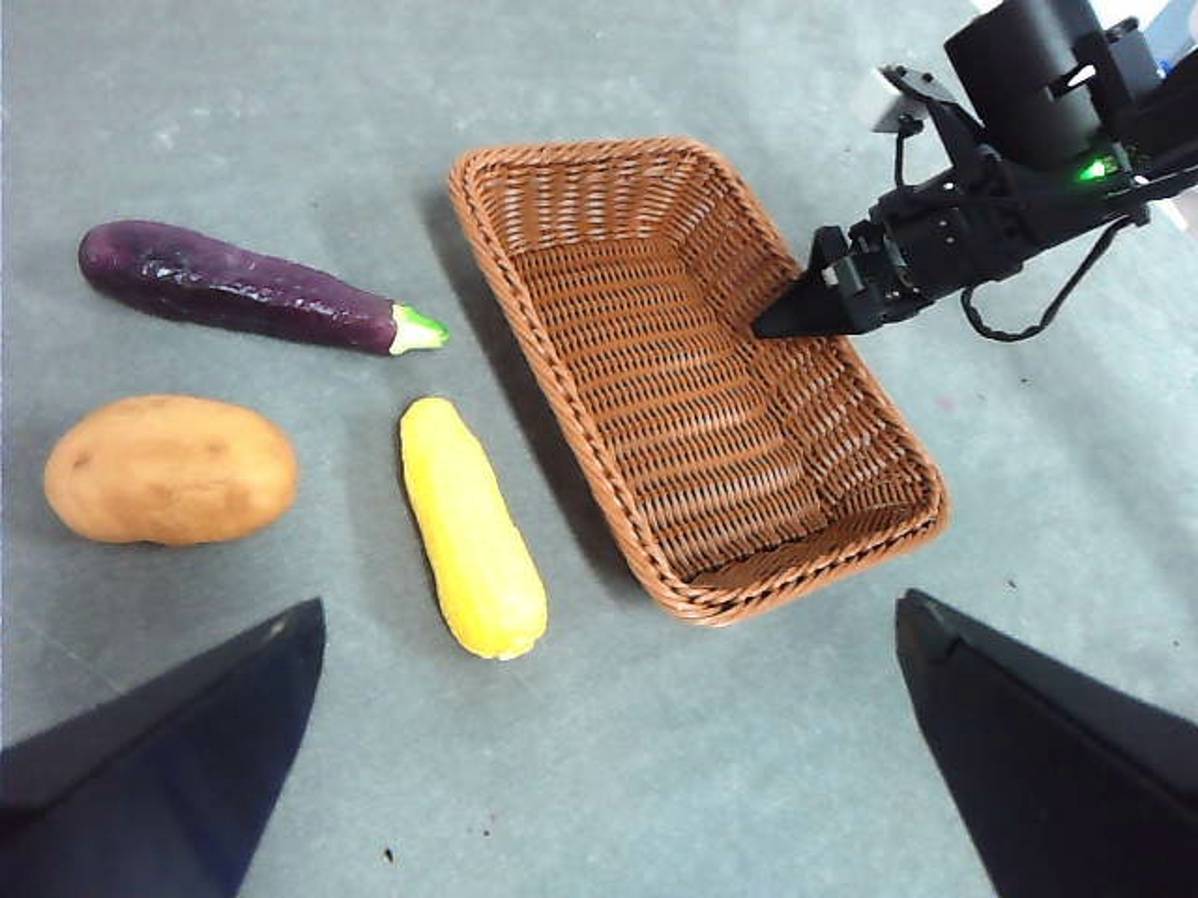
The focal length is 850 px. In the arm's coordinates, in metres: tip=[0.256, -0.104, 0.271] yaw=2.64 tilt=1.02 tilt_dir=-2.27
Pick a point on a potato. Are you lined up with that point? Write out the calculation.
Potato: pixel (156, 468)
Going straight down, the gripper lands at: (411, 897)
Error right in the picture ≈ -0.124 m
Error up in the picture ≈ 0.135 m
Picture right, in the arm's axes = (cos(yaw), sin(yaw)) = (cos(2.64), sin(2.64)) = (-0.877, 0.481)
Picture up, in the arm's axes = (-sin(yaw), cos(yaw)) = (-0.481, -0.877)
Move = error right × picture right + error up × picture up = -0.124 × (-0.877, 0.481) + 0.135 × (-0.481, -0.877) = (0.044, -0.178) m
New position = tip + move = (0.256, -0.104) + (0.044, -0.178) = (0.300, -0.282) m
Distance to move = √(0.044² + (-0.178)²) = 0.183 m
Lined up (within 0.02 m)? 0.183 ≥ 0.02, so no
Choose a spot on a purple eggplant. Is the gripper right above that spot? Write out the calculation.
Purple eggplant: pixel (163, 270)
Going straight down, the gripper lands at: (411, 897)
Error right in the picture ≈ -0.154 m
Error up in the picture ≈ 0.250 m
Picture right, in the arm's axes = (cos(yaw), sin(yaw)) = (cos(2.64), sin(2.64)) = (-0.877, 0.481)
Picture up, in the arm's axes = (-sin(yaw), cos(yaw)) = (-0.481, -0.877)
Move = error right × picture right + error up × picture up = -0.154 × (-0.877, 0.481) + 0.250 × (-0.481, -0.877) = (0.015, -0.293) m
New position = tip + move = (0.256, -0.104) + (0.015, -0.293) = (0.271, -0.397) m
Distance to move = √(0.015² + (-0.293)²) = 0.293 m
Lined up (within 0.02 m)? 0.293 ≥ 0.02, so no
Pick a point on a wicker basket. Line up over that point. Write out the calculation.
Wicker basket: pixel (755, 468)
Going straight down, the gripper lands at: (411, 897)
Error right in the picture ≈ 0.164 m
Error up in the picture ≈ 0.227 m
Picture right, in the arm's axes = (cos(yaw), sin(yaw)) = (cos(2.64), sin(2.64)) = (-0.877, 0.481)
Picture up, in the arm's axes = (-sin(yaw), cos(yaw)) = (-0.481, -0.877)
Move = error right × picture right + error up × picture up = 0.164 × (-0.877, 0.481) + 0.227 × (-0.481, -0.877) = (-0.253, -0.120) m
New position = tip + move = (0.256, -0.104) + (-0.253, -0.120) = (0.003, -0.224) m
Distance to move = √((-0.253)² + (-0.120)²) = 0.280 m
Lined up before the move (within 0.02 m)? 0.280 ≥ 0.02, so no
